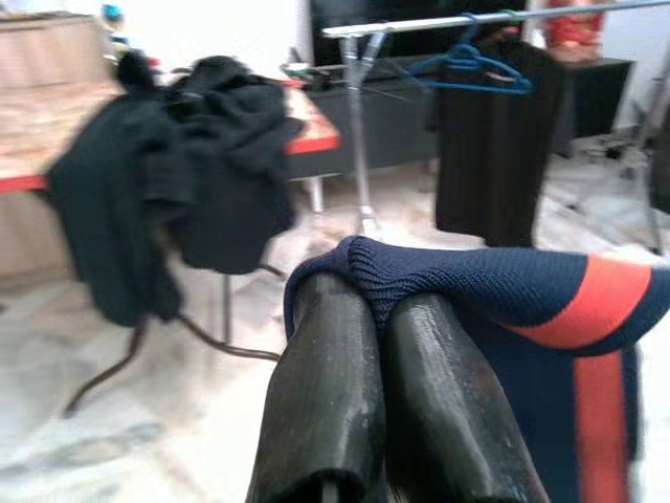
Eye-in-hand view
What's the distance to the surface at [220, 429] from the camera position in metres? Around 1.026 m.
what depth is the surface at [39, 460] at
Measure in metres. Around 0.986 m.
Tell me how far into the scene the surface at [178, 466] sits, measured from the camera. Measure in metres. Around 0.948 m.
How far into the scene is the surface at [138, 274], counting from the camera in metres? Around 0.652 m.
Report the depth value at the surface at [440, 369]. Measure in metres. Around 0.062 m.
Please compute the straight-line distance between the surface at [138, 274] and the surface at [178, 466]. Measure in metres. Around 0.537 m.
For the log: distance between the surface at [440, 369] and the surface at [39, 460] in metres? Around 1.253 m.
